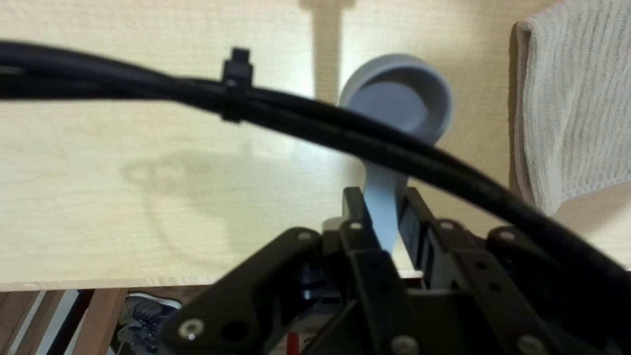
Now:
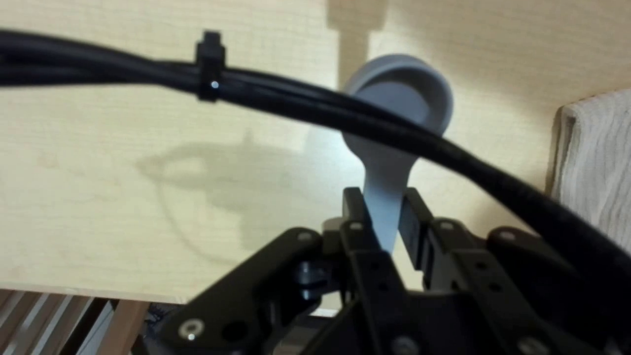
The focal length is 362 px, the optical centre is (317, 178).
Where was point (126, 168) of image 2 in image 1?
[69, 137]
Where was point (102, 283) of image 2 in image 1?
[64, 272]
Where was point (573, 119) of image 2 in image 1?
[528, 33]
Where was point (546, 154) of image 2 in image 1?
[506, 77]
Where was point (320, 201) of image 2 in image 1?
[284, 153]
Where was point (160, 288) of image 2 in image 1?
[129, 270]
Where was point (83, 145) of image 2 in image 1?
[15, 114]
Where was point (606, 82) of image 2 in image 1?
out of view
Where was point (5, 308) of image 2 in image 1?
out of view
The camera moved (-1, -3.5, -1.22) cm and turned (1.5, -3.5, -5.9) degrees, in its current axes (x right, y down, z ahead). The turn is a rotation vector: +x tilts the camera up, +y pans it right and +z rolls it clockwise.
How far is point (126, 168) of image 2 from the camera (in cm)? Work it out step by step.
Same point in image 1: (69, 137)
Lens distortion: small
With the camera's turn undone = (69, 137) rotated by (-1.5, 3.5, 5.9) degrees = (106, 125)
Disparity in y = 125 - 168 = -43 px
Pixels from centre = 125 - 178 = -53 px
Depth = (focal length * move down - pixels from centre * move ahead) / disparity = (362 * (-3.5) - (-53) * (-1.22)) / (-43) = (-1267 - 64.66) / (-43) = -1331.66 / (-43) = 31.0 cm
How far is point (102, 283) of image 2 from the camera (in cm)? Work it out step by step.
Same point in image 1: (64, 272)
Lens distortion: small
With the camera's turn undone = (64, 272) rotated by (-1.5, 3.5, 5.9) degrees = (86, 254)
Disparity in y = 254 - 283 = -29 px
Pixels from centre = 254 - 178 = 76 px
Depth = (focal length * move down - pixels from centre * move ahead) / disparity = (362 * (-3.5) - 76 * (-1.22)) / (-29) = (-1267 - (-92.72)) / (-29) = -1174.28 / (-29) = 40.5 cm
